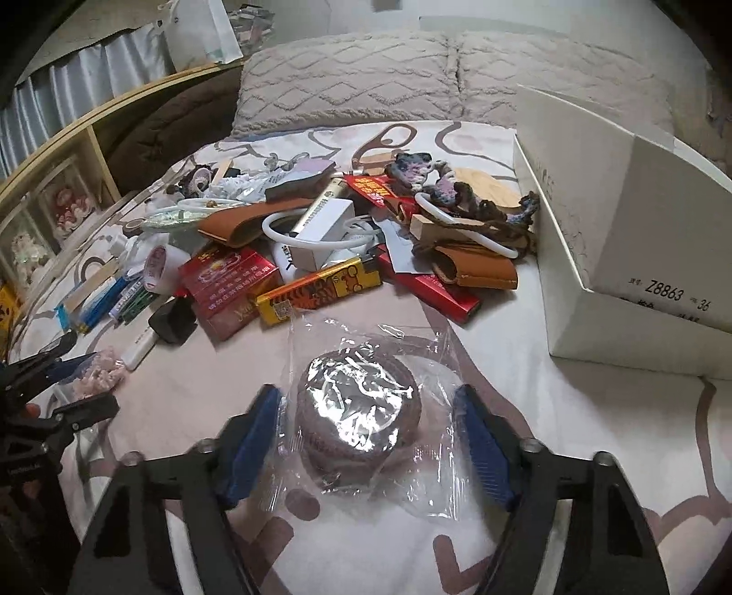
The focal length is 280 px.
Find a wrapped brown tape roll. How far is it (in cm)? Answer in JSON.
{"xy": [358, 416], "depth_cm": 9.2}
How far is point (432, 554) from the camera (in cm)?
7.1
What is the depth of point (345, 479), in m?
0.094
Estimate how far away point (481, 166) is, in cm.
30.1
